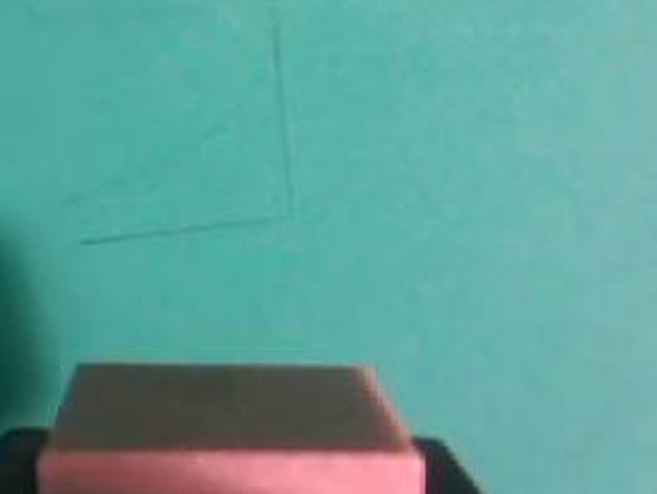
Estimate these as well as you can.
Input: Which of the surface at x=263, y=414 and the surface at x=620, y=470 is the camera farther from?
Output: the surface at x=620, y=470
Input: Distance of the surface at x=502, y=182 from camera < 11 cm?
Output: no
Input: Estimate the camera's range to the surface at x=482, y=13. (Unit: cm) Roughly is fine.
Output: 16 cm
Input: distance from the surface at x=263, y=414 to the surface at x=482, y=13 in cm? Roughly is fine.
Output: 7 cm
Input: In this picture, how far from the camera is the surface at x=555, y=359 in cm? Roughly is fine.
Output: 18 cm
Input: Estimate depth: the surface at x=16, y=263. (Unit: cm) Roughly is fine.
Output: 16 cm
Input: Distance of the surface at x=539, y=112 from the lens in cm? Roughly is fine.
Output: 17 cm
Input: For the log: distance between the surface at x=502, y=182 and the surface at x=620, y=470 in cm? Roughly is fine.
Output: 4 cm
